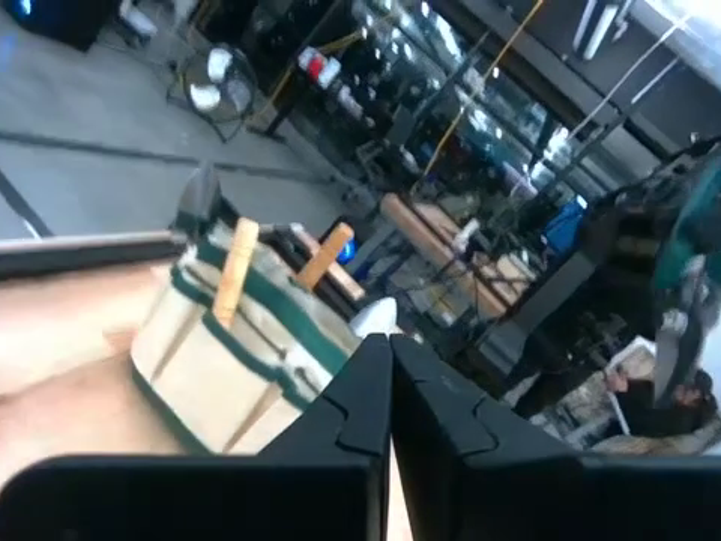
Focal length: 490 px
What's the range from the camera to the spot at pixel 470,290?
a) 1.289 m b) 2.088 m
b) 2.088 m
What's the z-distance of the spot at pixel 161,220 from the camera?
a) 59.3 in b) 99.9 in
b) 99.9 in
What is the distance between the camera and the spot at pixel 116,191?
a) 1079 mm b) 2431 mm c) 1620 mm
b) 2431 mm
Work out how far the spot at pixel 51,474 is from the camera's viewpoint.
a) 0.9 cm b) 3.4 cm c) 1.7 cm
b) 3.4 cm
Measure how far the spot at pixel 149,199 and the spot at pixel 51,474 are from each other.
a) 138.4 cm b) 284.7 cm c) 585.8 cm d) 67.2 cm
b) 284.7 cm
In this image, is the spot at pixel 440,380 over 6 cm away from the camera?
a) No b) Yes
b) Yes
